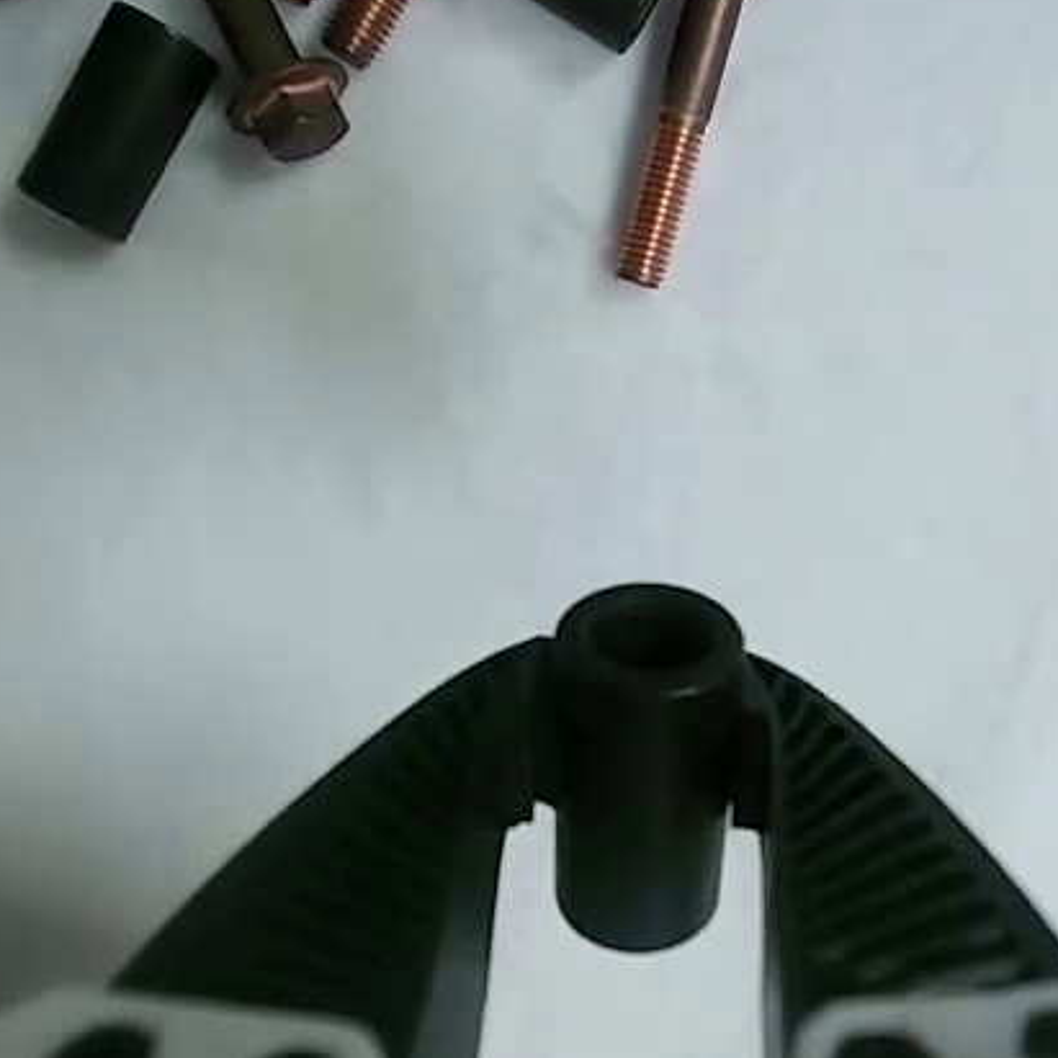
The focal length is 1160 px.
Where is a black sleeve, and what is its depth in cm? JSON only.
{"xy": [647, 788], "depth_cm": 12.7}
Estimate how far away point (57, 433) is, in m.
0.199
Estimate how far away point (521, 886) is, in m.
0.214
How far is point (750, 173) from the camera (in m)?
0.209
